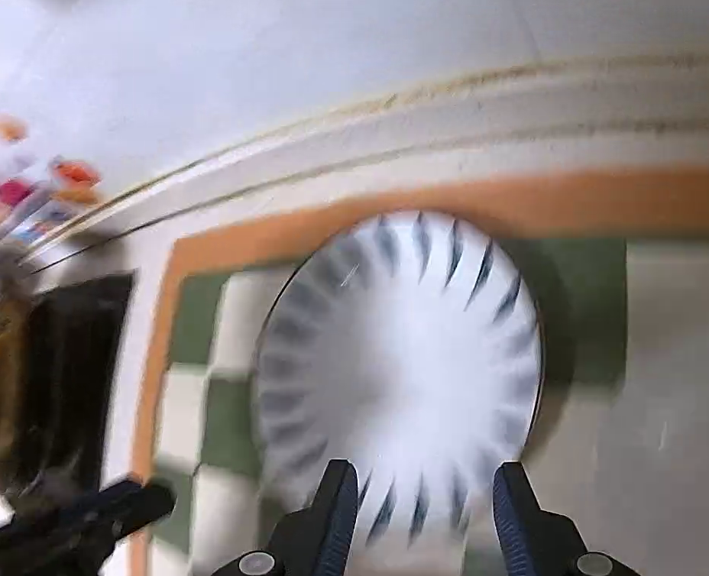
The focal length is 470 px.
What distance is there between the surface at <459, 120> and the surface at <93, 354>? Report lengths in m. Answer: Around 0.455 m.
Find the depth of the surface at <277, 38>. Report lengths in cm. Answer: Roughly 23.3 cm.
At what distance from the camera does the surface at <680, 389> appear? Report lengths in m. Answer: Around 0.142 m.
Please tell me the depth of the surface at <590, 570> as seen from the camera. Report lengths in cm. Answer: I'd say 5.9 cm.
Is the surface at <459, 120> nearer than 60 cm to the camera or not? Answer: yes
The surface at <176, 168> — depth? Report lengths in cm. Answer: I'd say 40.0 cm.
